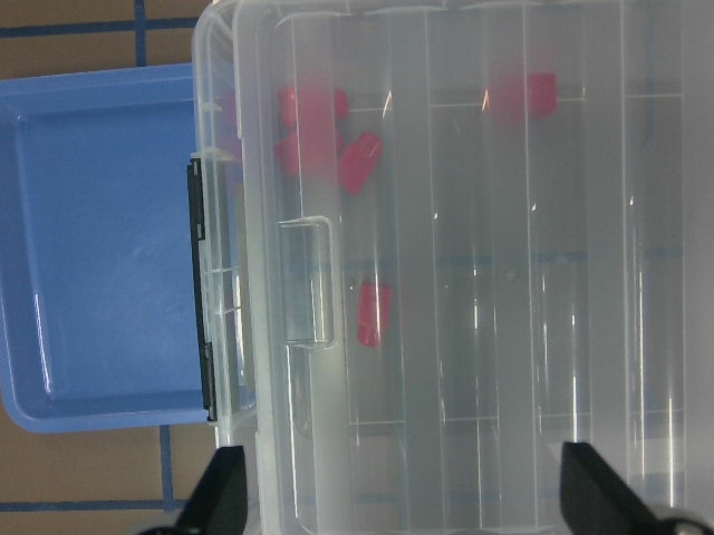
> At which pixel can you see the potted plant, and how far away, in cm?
I can't see the potted plant here.
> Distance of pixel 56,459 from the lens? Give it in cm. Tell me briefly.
Close to 51.7 centimetres.
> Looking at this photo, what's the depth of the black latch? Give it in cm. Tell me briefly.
32.4 centimetres or so.
